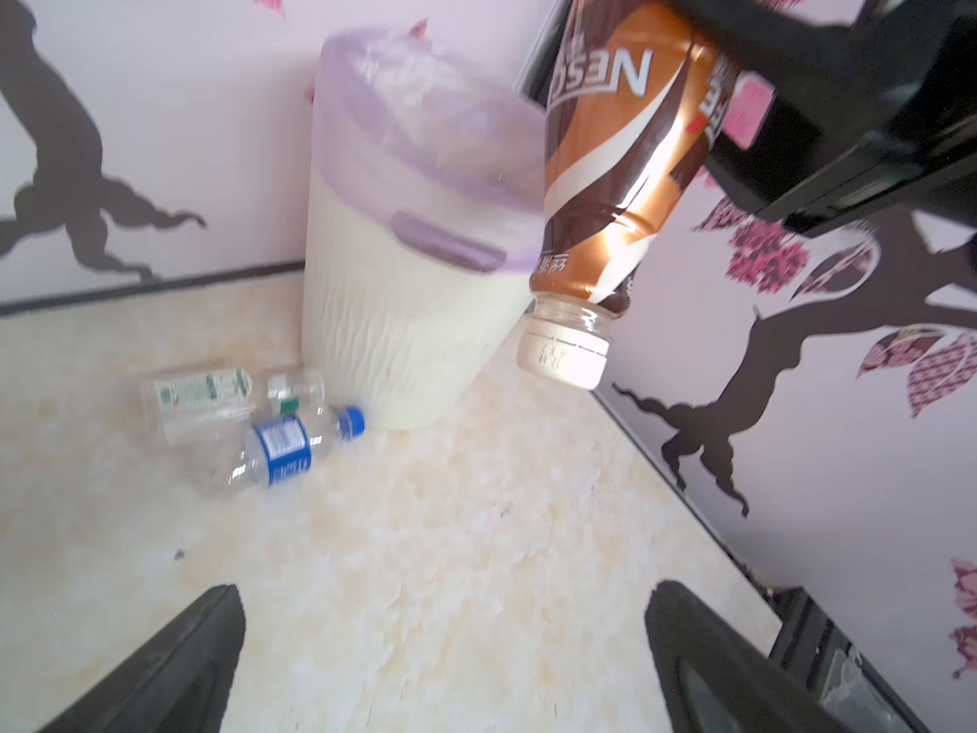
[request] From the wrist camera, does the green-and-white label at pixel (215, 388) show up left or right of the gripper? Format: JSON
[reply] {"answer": "left"}
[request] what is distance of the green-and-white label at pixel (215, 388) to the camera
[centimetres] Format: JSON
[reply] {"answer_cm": 39.9}
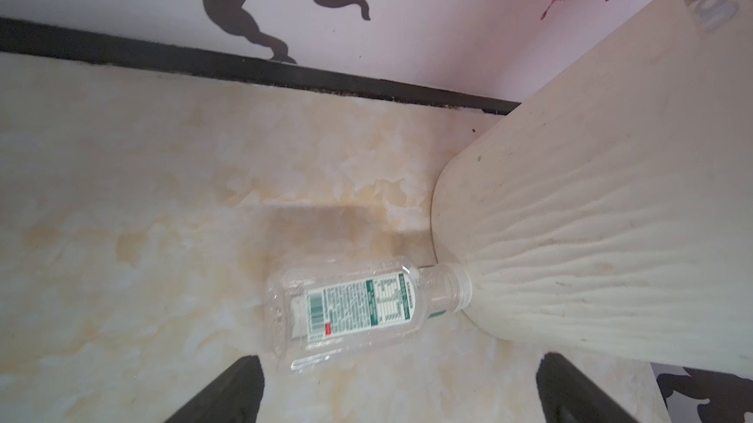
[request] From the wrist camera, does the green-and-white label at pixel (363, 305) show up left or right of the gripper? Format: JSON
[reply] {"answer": "left"}
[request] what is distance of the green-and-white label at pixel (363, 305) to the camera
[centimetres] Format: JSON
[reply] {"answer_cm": 18.2}
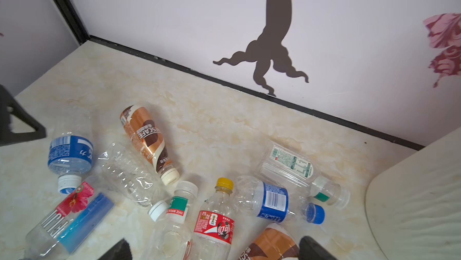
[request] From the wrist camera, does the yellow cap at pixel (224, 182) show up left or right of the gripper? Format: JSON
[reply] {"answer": "right"}
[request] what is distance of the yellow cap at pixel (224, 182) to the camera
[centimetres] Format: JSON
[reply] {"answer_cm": 30.5}
